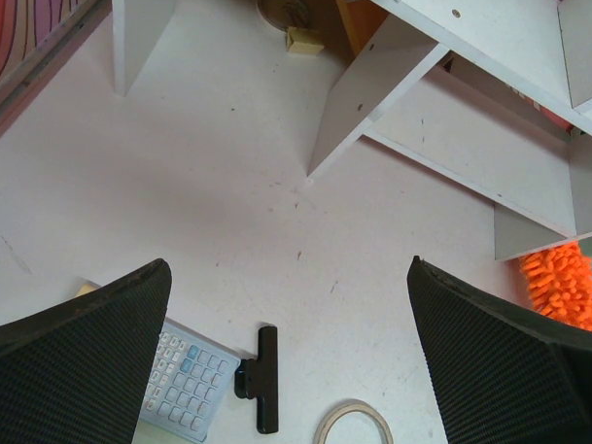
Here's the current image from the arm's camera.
(1) For my depth test, please say which of the spot at pixel x=390, y=237 and the spot at pixel x=516, y=25 is the farther object. Tell me briefly.
Solution: The spot at pixel x=390, y=237 is more distant.
(2) How distant is the spot at pixel x=159, y=194 from the spot at pixel x=121, y=74? Tell me briefly.
Solution: Roughly 0.133m in a straight line.
(3) Next: the spot at pixel x=159, y=194 or the spot at pixel x=320, y=12, which is closer to the camera? Tell me briefly.
Solution: the spot at pixel x=159, y=194
(4) Quick one: the spot at pixel x=332, y=165 nearer the lens than the spot at pixel x=296, y=353? (Y/N)
Solution: N
(5) The spot at pixel x=296, y=353 from the spot at pixel x=320, y=12, distance? Tell me briefly.
Solution: approx 0.521m
(6) Report the depth value at the spot at pixel x=121, y=74. Tell me briefly.
Solution: 0.399m or so.
(7) How far is the spot at pixel x=390, y=237 located from the spot at pixel x=516, y=25? Tell me briefly.
Solution: Straight line: 0.273m.
